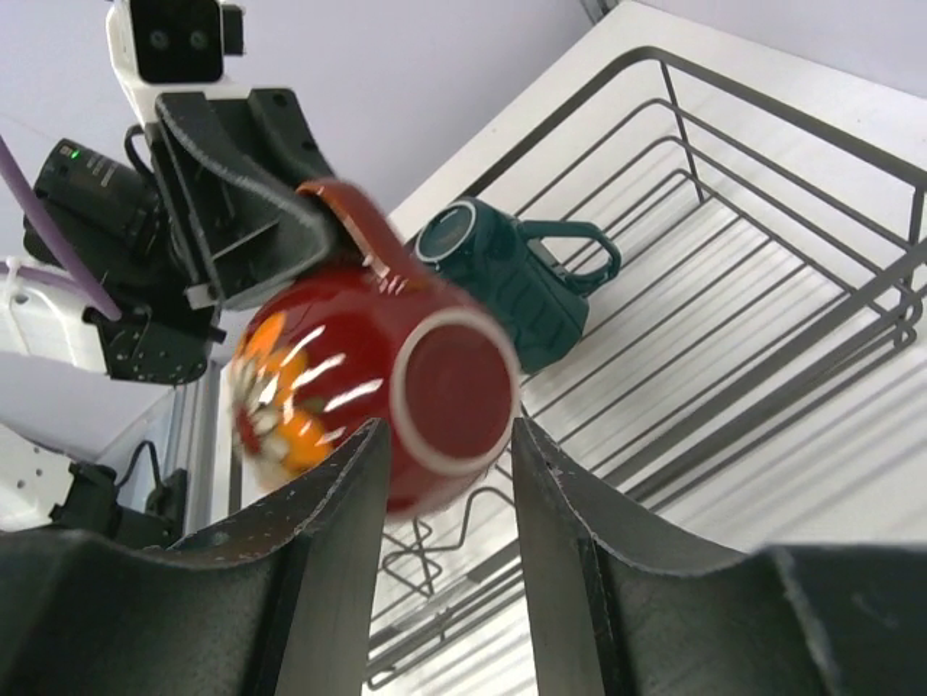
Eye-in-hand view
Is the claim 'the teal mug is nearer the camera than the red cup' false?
yes
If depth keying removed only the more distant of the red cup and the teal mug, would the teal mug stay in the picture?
no
